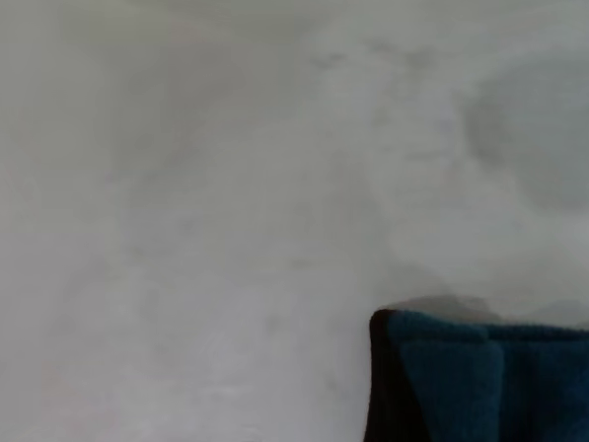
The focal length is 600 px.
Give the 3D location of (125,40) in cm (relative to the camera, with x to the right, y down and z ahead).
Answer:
(-5.9, -6.3, 21.0)

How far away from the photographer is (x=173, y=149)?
0.682ft

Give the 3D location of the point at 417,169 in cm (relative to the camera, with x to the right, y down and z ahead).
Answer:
(4.2, -1.7, 20.1)

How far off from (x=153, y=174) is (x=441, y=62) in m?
0.11

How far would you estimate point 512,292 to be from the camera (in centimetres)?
19.8

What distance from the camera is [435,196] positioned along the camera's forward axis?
200mm

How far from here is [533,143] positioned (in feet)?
0.65

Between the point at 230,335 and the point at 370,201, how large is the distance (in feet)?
0.22

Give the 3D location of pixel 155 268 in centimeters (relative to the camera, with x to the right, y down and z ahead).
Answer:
(-4.8, 1.7, 20.8)

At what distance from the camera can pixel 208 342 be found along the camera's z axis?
0.677 ft

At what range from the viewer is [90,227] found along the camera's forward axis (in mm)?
210

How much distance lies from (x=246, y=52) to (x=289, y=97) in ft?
0.07

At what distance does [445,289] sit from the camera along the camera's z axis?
199mm

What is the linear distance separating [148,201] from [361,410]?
0.334 feet

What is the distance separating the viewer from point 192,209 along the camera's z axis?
0.21m

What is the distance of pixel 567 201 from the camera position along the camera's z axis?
19.8cm

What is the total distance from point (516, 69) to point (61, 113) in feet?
0.51

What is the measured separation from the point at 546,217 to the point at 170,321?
0.13m
